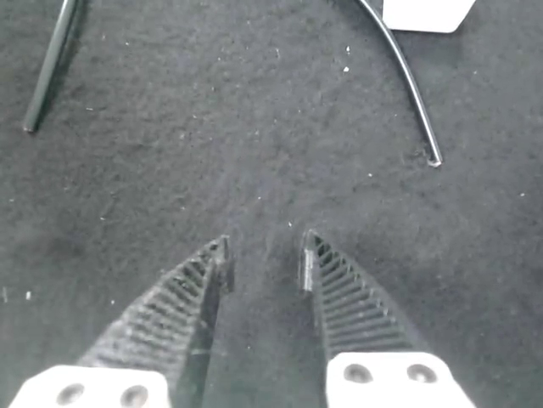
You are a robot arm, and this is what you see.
Question: Camera-to-point (x=345, y=218) range? A rough figure will do.
Answer: 0.15 meters

Question: what depth is point (x=46, y=277) at
A rough figure will do.
Answer: 0.15 meters

Question: need distance point (x=226, y=118) to point (x=211, y=372)
A rough figure will do.
Answer: 0.10 meters

Question: Give me the depth of point (x=211, y=372). A rough figure will do.
Answer: 0.15 meters

